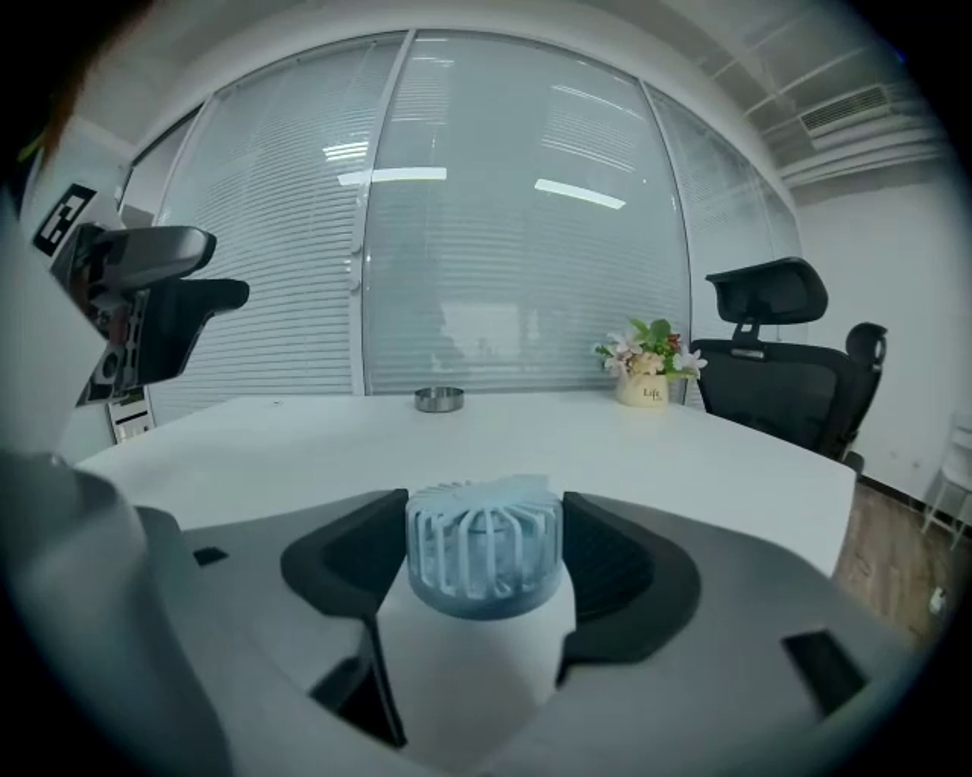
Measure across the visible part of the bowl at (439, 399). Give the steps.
Physical span ≈ 9.6 cm
Edge pixels: (413, 399), (463, 399)
Span in pixels = 463 − 413 = 50 px
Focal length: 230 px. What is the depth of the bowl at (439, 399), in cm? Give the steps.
Depth = focal length × physical span ÷ span in pixels = 230 × 9.6 ÷ 50 = 44.2 cm
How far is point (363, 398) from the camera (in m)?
0.512
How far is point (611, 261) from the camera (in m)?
0.588
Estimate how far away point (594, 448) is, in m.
0.280
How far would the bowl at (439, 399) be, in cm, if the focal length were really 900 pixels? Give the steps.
Depth = focal length × physical span ÷ span in pixels = 900 × 9.6 ÷ 50 = 172.8 cm
